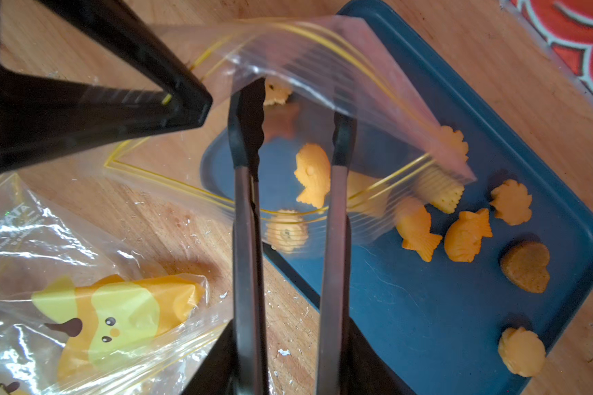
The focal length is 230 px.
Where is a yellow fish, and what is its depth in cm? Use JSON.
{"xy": [465, 233], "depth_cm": 22.5}
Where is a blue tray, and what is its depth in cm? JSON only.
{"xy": [431, 313], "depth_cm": 23.8}
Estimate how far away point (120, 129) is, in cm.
8.1
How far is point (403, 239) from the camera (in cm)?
23.5
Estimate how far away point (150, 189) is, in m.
0.232
